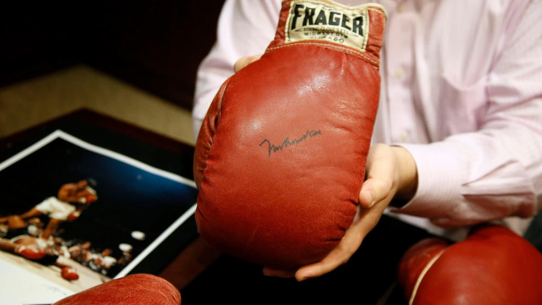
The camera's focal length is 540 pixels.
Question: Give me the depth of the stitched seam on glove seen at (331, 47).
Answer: 49.9 centimetres

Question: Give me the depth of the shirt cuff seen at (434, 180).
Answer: 58.0 centimetres

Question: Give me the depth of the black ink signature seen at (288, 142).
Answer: 45.6 centimetres

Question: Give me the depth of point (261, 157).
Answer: 45.4 centimetres

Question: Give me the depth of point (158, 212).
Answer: 62.6 centimetres

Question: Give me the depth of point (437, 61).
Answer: 70.2 centimetres

